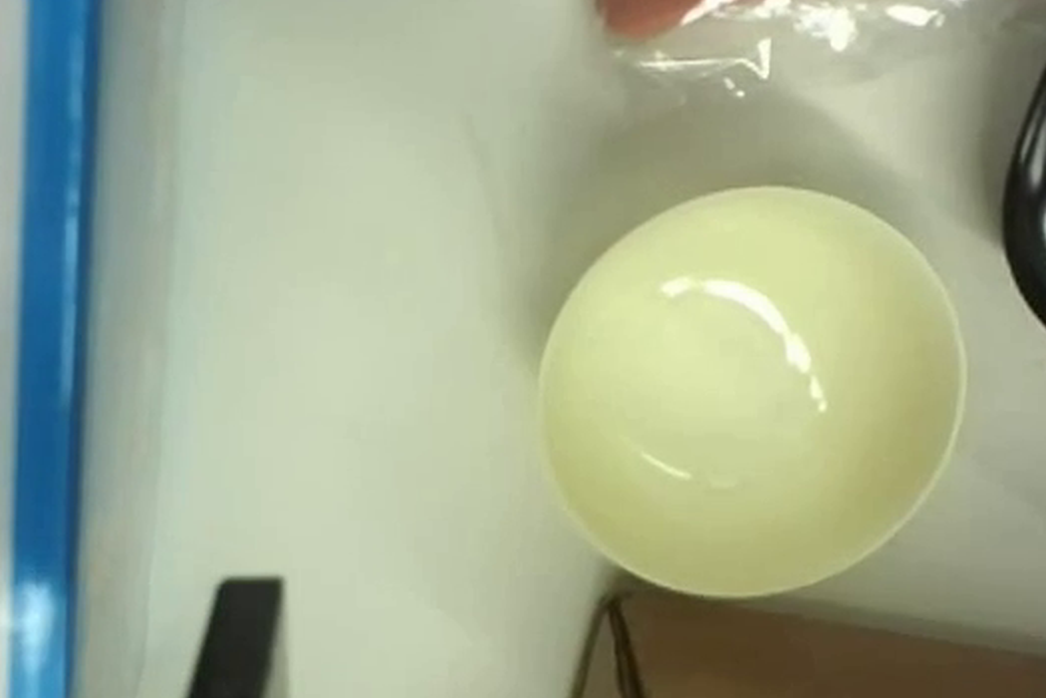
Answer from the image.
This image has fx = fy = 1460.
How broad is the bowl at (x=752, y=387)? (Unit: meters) 0.084 m, roughly.
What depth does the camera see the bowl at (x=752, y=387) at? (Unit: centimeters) That's 31.1 cm.
